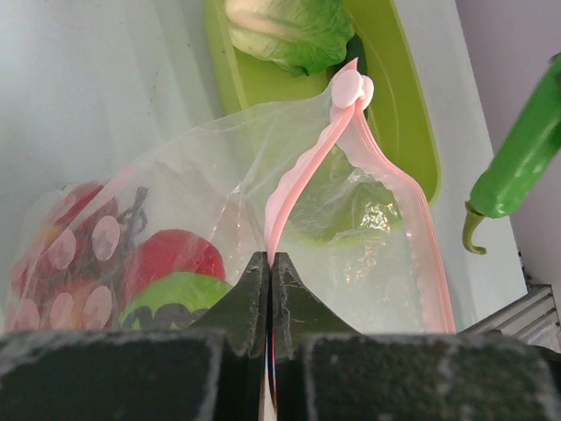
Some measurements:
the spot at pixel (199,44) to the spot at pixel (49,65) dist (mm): 163
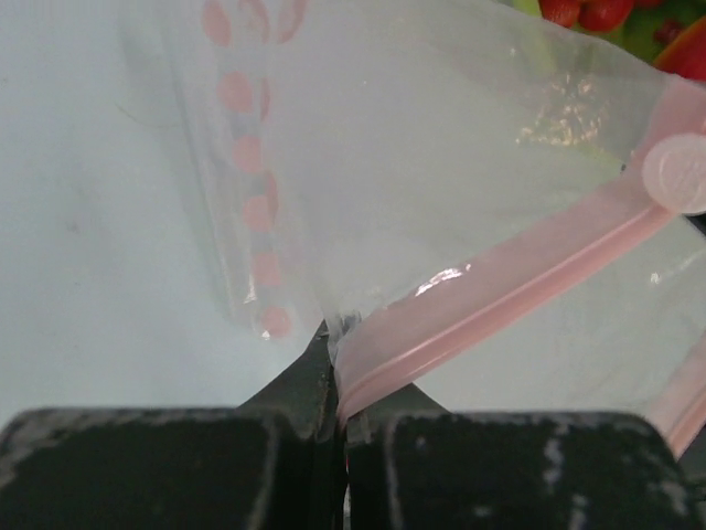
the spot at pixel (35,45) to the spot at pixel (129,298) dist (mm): 215
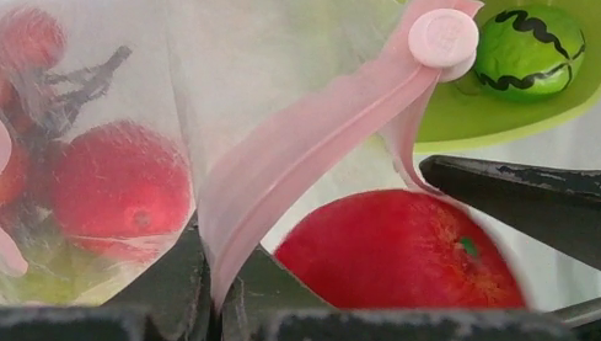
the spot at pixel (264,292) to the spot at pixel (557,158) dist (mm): 542
